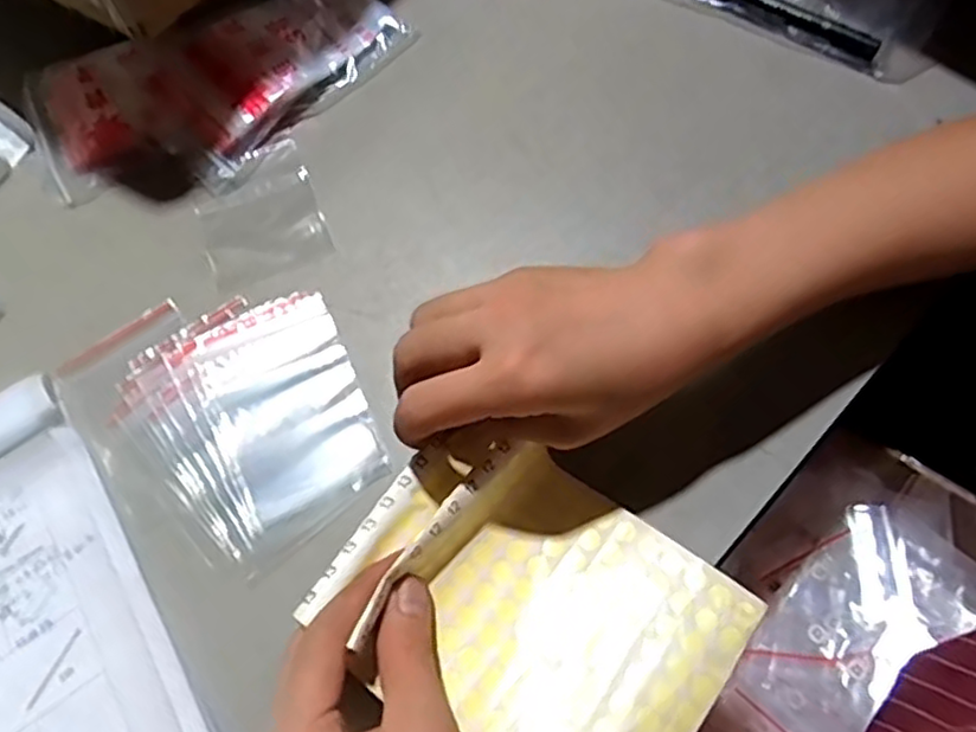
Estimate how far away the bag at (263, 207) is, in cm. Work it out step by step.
Opposite edges: (202, 237), (315, 193)
True size ≈ 7.3 cm
Size in the image = sqrt((315 - 202)^2 + (237 - 193)^2) = 121 px
Focal length ≈ 750 px
Distance from the camera = focal length * true size / size in the image = 750 * 7.3 / 121 = 45.2 cm
